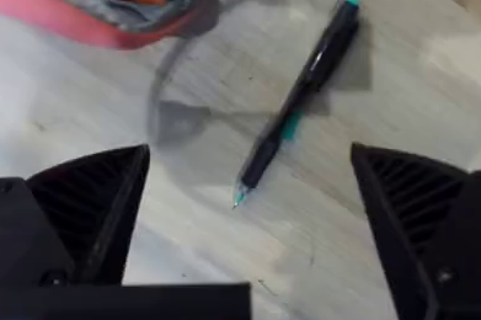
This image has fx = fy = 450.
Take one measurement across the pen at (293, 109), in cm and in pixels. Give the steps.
Real size ≈ 14.7 cm
Edge pixels: (237, 206), (357, 2)
Size in the image = sqrt((357 - 237)^2 + (206 - 2)^2) = 237 px
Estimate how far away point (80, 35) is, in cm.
19.2
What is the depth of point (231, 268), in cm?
30.9
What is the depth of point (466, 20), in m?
0.251
